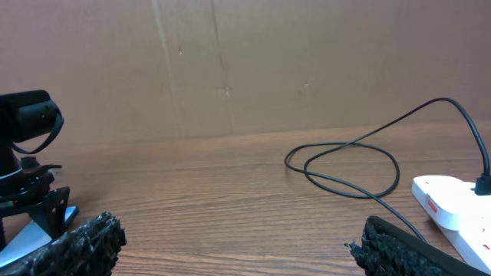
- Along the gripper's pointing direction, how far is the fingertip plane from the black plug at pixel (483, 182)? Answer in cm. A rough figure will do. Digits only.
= 15
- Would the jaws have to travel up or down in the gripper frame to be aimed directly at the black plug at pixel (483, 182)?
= down
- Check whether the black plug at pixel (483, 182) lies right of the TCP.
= Yes
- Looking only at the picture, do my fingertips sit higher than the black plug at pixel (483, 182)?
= No
